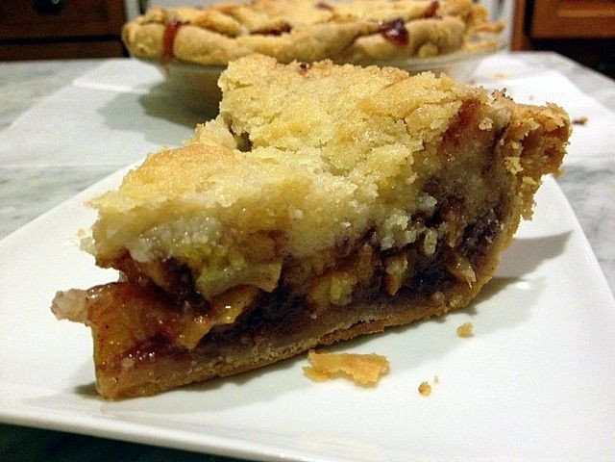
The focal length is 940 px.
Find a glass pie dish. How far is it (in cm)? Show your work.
Pixel: (209, 93)
Edge pixels: (169, 85), (504, 47)
Size in the image = √((504 - 169)² + (85 - 47)²) = 337 px
Real size ≈ 21.0 cm
Distance from the camera = focal length · real size / size in the image = 940 · 21.0 / 337 = 58.6 cm
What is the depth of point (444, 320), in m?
0.368
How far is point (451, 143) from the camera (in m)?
0.366
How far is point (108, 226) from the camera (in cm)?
33.0
